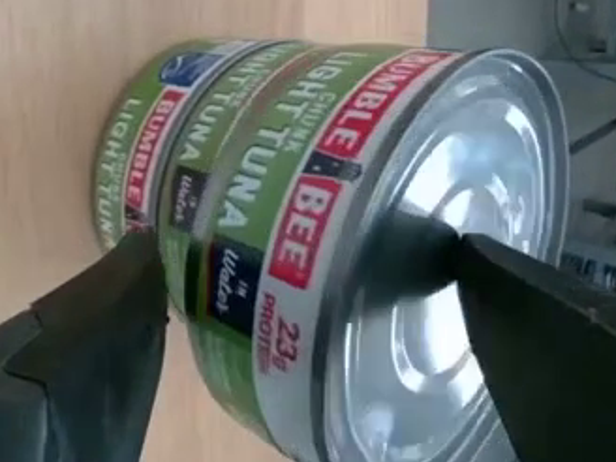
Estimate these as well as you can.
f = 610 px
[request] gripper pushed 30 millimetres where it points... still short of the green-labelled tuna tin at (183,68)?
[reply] Yes.
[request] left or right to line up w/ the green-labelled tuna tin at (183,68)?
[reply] Left.
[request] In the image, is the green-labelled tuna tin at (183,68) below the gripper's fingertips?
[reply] No.
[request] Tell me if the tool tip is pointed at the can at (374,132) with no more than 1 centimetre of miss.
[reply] No.
